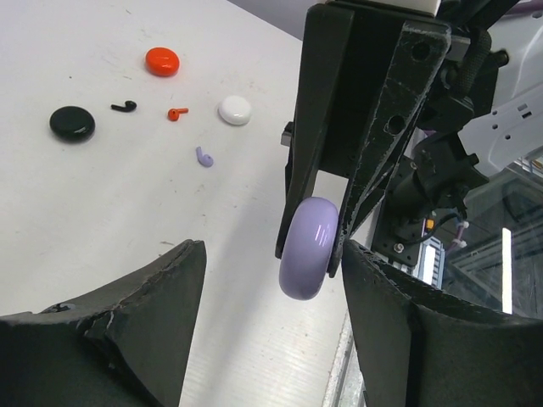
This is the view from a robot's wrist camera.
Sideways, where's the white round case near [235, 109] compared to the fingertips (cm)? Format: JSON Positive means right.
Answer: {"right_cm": -5.9}
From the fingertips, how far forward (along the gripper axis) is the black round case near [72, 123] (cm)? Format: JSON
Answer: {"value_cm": 25.0}
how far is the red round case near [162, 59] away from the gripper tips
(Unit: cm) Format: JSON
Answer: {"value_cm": 44.5}
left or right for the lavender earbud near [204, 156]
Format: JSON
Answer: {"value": "left"}
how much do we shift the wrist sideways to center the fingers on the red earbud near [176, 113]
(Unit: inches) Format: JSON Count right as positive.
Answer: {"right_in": -5.4}
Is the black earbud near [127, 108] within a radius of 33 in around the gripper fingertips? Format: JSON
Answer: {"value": true}
